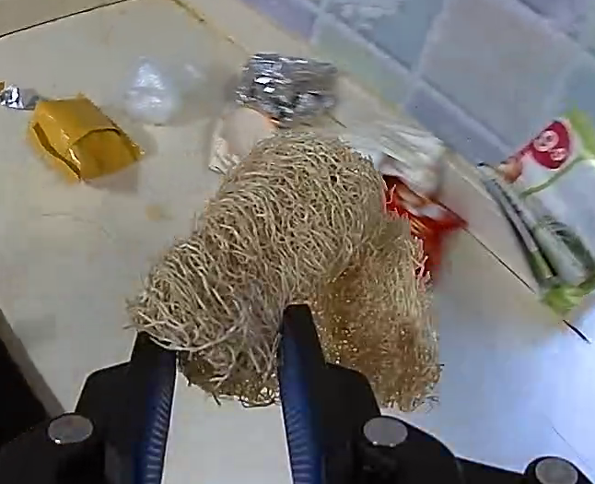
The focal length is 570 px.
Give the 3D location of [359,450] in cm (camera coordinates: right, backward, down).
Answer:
(1.0, -8.0, 3.1)

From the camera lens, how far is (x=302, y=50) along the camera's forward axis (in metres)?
0.475

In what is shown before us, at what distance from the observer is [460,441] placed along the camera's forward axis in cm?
33.4

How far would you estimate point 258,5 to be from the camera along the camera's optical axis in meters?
0.493

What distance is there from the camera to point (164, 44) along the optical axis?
48.9 cm

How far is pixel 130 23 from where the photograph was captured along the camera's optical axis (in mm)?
498

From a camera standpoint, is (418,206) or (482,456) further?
(418,206)

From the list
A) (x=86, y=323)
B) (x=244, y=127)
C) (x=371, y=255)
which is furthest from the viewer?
(x=244, y=127)

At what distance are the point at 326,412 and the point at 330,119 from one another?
412 millimetres

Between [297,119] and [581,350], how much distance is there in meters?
0.295

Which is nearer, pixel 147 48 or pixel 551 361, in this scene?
pixel 551 361

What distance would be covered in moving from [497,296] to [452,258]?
4.6 centimetres

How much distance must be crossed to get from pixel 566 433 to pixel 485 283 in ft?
0.431

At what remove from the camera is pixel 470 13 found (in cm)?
36.9

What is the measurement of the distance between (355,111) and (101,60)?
0.224 metres

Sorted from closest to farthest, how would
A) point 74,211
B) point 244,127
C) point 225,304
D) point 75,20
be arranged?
1. point 225,304
2. point 74,211
3. point 244,127
4. point 75,20

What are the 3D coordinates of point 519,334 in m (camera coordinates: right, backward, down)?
(0.165, -0.398, 0.071)

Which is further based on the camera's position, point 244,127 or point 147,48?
point 147,48

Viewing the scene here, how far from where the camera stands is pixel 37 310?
12.02 inches

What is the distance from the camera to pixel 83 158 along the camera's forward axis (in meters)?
0.350

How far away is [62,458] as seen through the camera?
0.071m

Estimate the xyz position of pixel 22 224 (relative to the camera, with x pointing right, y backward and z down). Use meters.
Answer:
(-0.175, -0.335, -0.008)

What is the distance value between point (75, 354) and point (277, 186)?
0.217 metres
